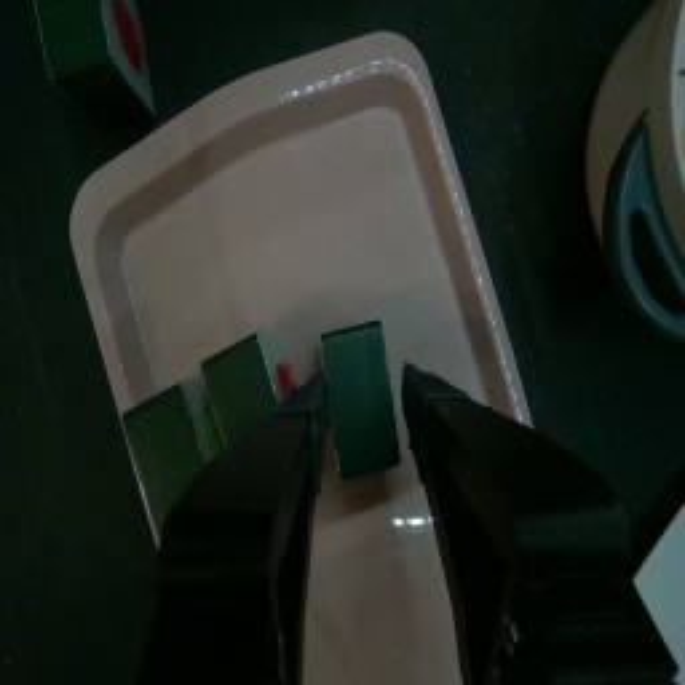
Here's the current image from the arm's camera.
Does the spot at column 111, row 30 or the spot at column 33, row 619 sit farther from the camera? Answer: The spot at column 33, row 619 is the more distant one.
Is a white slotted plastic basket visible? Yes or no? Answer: no
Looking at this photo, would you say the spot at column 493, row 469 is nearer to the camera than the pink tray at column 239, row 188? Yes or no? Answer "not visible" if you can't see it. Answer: yes
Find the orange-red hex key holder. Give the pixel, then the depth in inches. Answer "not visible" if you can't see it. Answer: not visible
